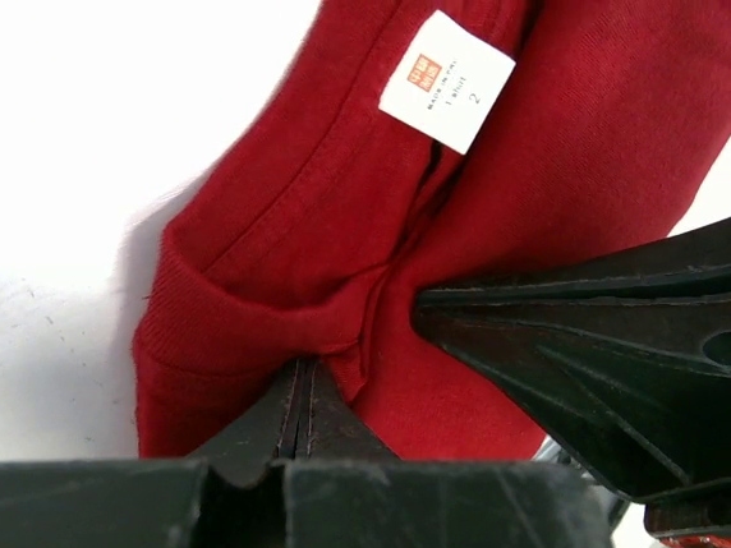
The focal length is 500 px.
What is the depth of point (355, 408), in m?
0.155
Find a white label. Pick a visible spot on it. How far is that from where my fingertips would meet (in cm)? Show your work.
Where the fingertips would meet: pixel (306, 368), depth ≈ 14.9 cm
White label: pixel (446, 81), depth ≈ 12.1 cm
Ahead = object depth − fingertip depth = 12.1 − 14.9 = -2.8 cm
Right of the fingertips ≈ 3.5 cm
Down from the fingertips ≈ -7.3 cm
Total distance = √(ahead² + right² + down²) = √((-2.8)² + 3.5² + (-7.3)²) = 8.6 cm
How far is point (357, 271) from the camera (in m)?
0.139
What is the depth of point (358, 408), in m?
0.155
